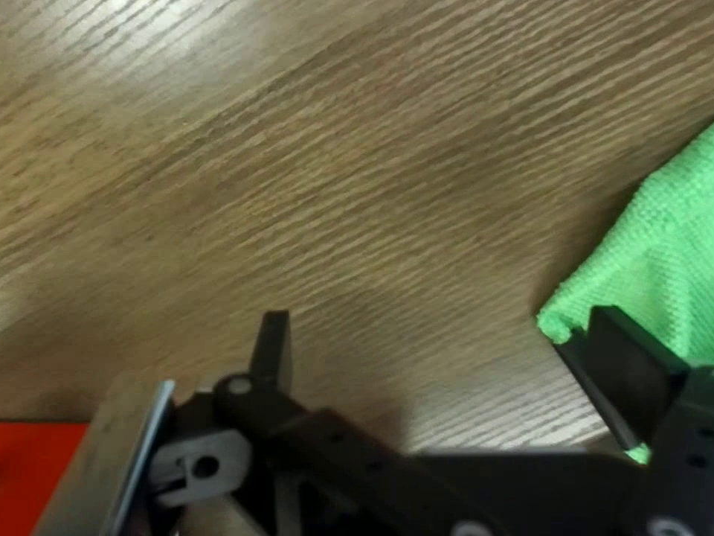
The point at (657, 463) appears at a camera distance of 8.3 centimeters.
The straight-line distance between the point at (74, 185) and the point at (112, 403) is 12.7 centimeters.
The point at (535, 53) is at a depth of 18.1 centimeters.
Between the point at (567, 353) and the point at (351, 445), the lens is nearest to the point at (351, 445).
